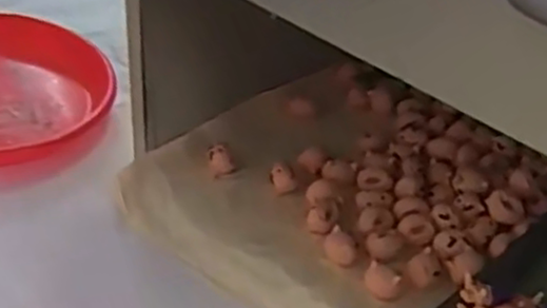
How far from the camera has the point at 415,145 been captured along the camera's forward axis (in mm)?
685

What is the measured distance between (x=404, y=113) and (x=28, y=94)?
0.37 metres

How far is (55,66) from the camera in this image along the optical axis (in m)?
0.81

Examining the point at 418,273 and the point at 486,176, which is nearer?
the point at 418,273

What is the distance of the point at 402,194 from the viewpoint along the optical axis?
24.97 inches

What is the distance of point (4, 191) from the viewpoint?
0.66 metres

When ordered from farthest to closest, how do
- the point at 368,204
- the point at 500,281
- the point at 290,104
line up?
the point at 290,104 > the point at 368,204 > the point at 500,281

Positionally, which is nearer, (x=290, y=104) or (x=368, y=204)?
(x=368, y=204)

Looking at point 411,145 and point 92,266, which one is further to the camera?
point 411,145

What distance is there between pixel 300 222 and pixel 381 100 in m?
0.19

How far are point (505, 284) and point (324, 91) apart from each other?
0.943 ft

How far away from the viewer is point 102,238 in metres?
0.60

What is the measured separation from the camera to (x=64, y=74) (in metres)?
0.81

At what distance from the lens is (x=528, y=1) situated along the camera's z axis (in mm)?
330

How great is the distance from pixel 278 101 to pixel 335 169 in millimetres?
116

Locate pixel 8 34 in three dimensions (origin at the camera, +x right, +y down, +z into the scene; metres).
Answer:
(-0.286, -0.129, 0.839)

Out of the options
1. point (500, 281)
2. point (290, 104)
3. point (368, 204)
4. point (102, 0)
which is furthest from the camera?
point (102, 0)

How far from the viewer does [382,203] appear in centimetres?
62.7

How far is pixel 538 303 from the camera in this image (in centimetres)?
54.7

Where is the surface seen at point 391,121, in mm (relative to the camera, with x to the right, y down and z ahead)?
(112, -30, 727)

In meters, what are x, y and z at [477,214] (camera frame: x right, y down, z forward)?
(0.165, 0.049, 0.617)

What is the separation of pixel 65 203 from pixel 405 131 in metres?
0.31
